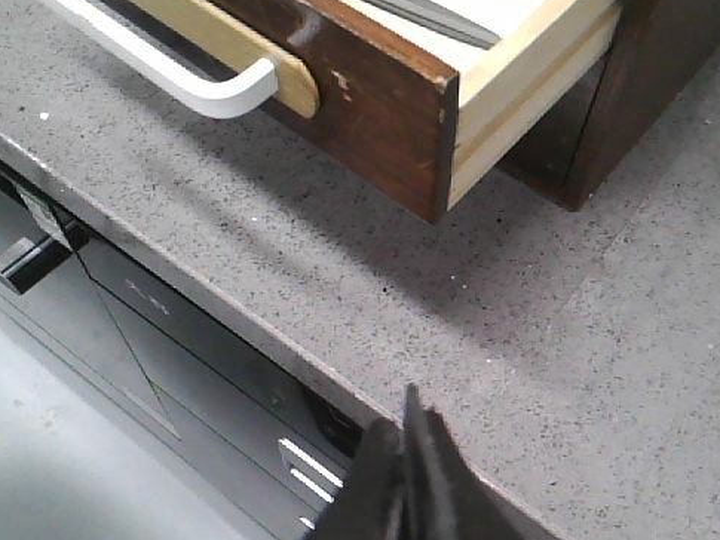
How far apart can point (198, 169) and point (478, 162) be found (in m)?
0.224

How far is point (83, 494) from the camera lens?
1215 mm

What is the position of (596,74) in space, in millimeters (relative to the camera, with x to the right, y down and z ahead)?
(117, -96, 358)

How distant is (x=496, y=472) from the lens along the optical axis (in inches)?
13.85

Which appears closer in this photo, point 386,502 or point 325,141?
point 386,502

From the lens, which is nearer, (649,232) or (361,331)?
(361,331)

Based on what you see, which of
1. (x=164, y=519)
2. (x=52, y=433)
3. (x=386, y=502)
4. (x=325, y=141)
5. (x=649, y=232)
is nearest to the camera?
(x=386, y=502)

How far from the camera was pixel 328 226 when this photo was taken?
0.435 m

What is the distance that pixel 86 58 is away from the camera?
0.514m

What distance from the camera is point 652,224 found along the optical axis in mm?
434

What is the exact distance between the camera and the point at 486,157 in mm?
297

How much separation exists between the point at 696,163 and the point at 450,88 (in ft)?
0.966

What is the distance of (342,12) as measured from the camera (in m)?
0.248

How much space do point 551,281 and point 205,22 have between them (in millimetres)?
231

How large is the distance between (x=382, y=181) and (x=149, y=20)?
0.472ft

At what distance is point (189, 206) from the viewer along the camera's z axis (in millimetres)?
444

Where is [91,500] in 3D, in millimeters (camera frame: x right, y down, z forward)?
(-432, 372, 1209)

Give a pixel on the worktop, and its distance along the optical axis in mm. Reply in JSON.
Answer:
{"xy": [637, 337], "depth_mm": 392}

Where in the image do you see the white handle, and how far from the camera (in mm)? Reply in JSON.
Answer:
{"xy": [147, 49], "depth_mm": 291}
